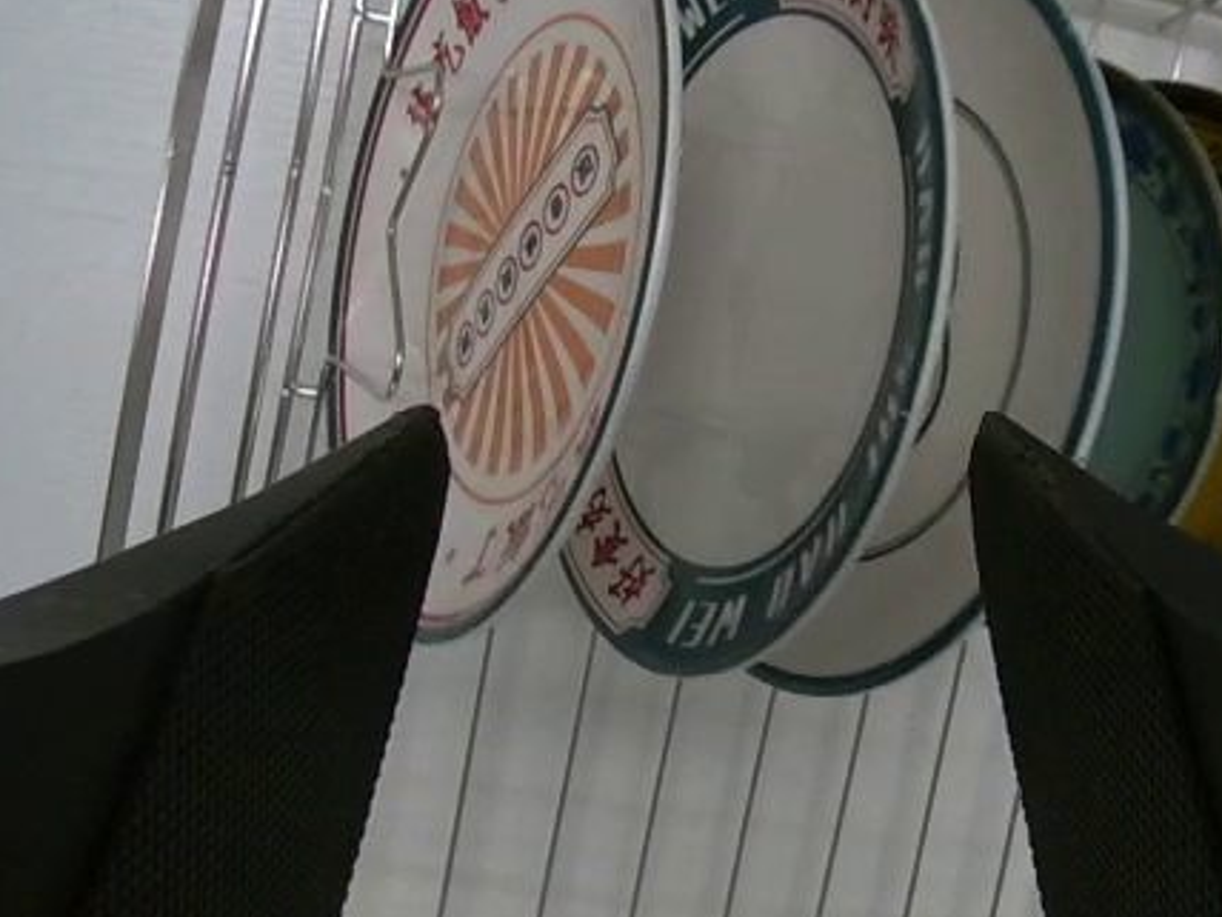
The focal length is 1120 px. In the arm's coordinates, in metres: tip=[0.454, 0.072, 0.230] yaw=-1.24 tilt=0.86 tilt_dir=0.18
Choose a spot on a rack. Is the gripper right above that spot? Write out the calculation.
Rack: pixel (589, 818)
Where the gripper would land: (617, 336)
Error right in the image ≈ -0.008 m
Error up in the image ≈ -0.162 m
Image right, in the arm's axes = (cos(yaw), sin(yaw)) = (cos(-1.24), sin(-1.24)) = (0.325, -0.946)
Image up, in the arm's axes = (-sin(yaw), cos(yaw)) = (0.946, 0.325)
Move = error right × image right + error up × image up = -0.008 × (0.325, -0.946) + (-0.162) × (0.946, 0.325) = (-0.156, -0.045) m
Goal = tip + move = (0.454, 0.072) + (-0.156, -0.045) = (0.298, 0.027) m
Distance to move = √((-0.156)² + (-0.045)²) = 0.162 m
Lined up (within 0.02 m)? 0.162 ≥ 0.02, so no
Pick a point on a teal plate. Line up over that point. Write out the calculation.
Teal plate: pixel (1172, 381)
Where the gripper would land: (617, 336)
Error right in the image ≈ 0.121 m
Error up in the image ≈ -0.004 m
Image right, in the arm's axes = (cos(yaw), sin(yaw)) = (cos(-1.24), sin(-1.24)) = (0.325, -0.946)
Image up, in the arm's axes = (-sin(yaw), cos(yaw)) = (0.946, 0.325)
Move = error right × image right + error up × image up = 0.121 × (0.325, -0.946) + (-0.004) × (0.946, 0.325) = (0.036, -0.116) m
Goal = tip + move = (0.454, 0.072) + (0.036, -0.116) = (0.490, -0.044) m
Distance to move = √(0.036² + (-0.116)²) = 0.121 m
Lined up to begin with (within 0.02 m)? 0.121 ≥ 0.02, so no
